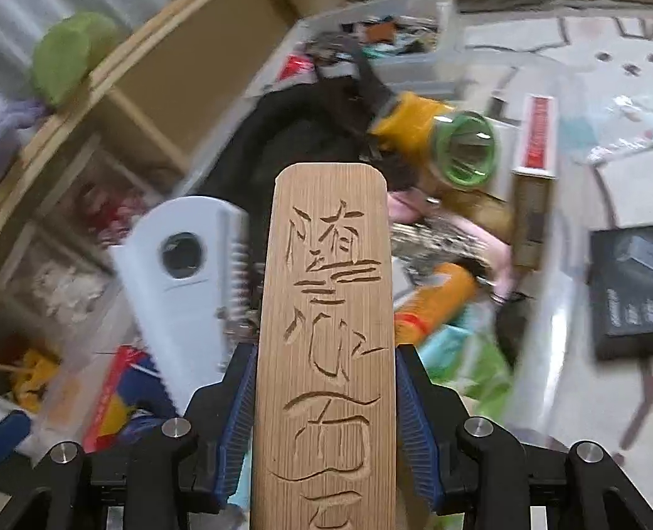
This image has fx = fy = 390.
Operator: please estimate depth for the spot at x=448, y=305
Robot: About 176 millimetres
Operator: Where in the image do you see a carved wooden plank, and how far from the camera (in mm)? (Use 'skip' if it's out of view.)
Robot: x=323, y=388, 109 millimetres
Operator: What's farther from the viewpoint: the spot at x=617, y=434 or the spot at x=327, y=426?
Robot: The spot at x=617, y=434
